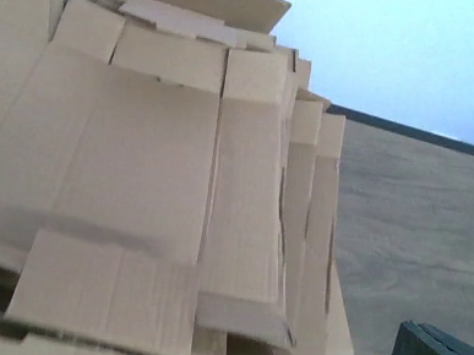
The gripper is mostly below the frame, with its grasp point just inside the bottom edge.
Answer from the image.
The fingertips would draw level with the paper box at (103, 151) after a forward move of 23 cm.
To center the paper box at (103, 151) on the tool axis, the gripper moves 4 cm to the left and 5 cm down.
